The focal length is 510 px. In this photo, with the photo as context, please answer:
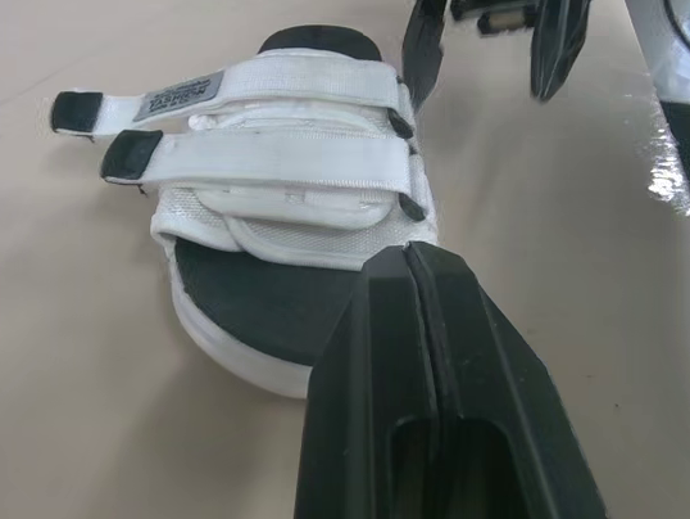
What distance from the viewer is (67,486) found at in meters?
0.147

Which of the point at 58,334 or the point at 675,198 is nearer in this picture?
the point at 58,334

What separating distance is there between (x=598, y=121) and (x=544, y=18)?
5.10 inches

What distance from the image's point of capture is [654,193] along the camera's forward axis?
269mm

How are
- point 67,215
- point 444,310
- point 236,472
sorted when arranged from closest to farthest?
point 444,310 → point 236,472 → point 67,215

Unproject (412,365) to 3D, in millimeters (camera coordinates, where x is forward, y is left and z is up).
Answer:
(61, -8, -13)

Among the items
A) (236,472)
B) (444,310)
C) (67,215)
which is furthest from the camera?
(67,215)

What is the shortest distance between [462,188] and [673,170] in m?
0.141

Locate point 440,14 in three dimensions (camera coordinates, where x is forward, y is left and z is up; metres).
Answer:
(0.262, -0.051, 0.131)

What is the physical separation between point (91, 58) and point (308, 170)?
23.3cm

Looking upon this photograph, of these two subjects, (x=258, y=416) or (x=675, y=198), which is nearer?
(x=258, y=416)

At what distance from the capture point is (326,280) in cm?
16.5

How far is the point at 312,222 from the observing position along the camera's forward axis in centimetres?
16.6

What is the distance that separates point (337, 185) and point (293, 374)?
0.196 ft

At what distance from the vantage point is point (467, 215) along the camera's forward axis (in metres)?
0.241

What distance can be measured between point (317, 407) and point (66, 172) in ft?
0.748

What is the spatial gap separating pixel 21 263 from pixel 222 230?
0.317 feet

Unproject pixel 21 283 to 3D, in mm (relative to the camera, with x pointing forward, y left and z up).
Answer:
(199, 126, -9)

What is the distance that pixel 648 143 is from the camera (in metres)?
0.308

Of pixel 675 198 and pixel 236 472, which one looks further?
pixel 675 198

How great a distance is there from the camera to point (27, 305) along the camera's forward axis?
192 millimetres

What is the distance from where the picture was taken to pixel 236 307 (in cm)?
15.6

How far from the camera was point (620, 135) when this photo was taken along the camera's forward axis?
12.26 inches
